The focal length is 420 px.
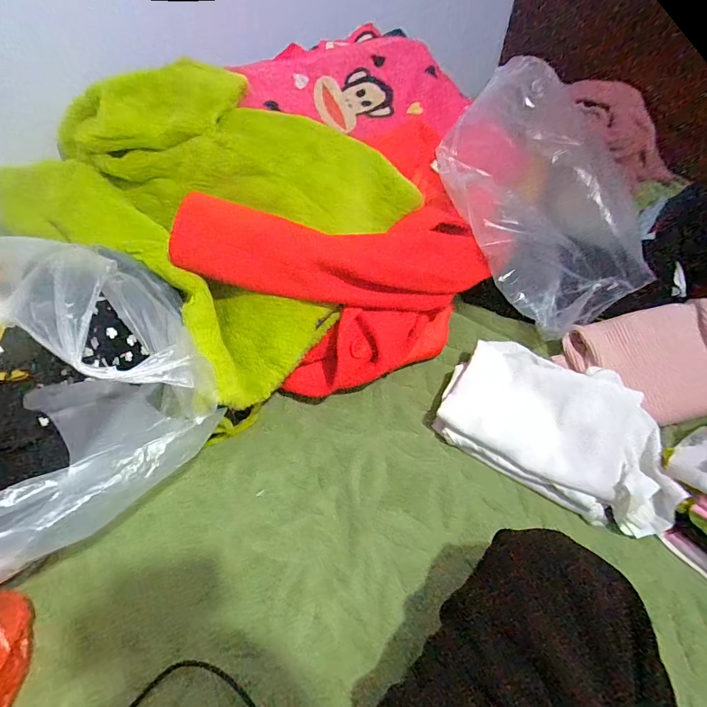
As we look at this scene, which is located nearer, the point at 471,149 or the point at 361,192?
the point at 361,192

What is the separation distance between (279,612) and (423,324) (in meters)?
0.437

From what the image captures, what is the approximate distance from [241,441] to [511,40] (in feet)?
4.486

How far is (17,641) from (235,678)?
0.209 m

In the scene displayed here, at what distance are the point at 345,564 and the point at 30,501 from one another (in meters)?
0.348

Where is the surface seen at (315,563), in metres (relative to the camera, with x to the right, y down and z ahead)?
(-0.049, 0.267, 0.528)

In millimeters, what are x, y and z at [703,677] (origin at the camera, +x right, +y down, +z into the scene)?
(374, 345, 444)

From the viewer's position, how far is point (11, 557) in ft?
1.270

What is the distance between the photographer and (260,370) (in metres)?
0.554

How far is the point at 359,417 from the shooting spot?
2.107 ft

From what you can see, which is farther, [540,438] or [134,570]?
[540,438]

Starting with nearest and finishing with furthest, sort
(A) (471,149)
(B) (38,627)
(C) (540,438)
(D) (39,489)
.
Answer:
(D) (39,489) < (B) (38,627) < (C) (540,438) < (A) (471,149)

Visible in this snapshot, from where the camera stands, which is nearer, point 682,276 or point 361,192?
point 361,192

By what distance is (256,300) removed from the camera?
0.566 m

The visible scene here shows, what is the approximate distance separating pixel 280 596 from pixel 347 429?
0.755 ft

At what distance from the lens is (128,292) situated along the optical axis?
0.544 metres

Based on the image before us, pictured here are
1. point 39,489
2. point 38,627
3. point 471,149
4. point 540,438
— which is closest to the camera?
point 39,489

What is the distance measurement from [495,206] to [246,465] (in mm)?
520

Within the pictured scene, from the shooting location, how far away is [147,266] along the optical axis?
2.003 feet

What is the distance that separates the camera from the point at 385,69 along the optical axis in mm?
834

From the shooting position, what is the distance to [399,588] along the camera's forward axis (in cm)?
50.0

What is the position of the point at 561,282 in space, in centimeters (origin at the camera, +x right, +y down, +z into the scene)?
(33.4, -11.4, 66.7)

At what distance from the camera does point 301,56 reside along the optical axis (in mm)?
843
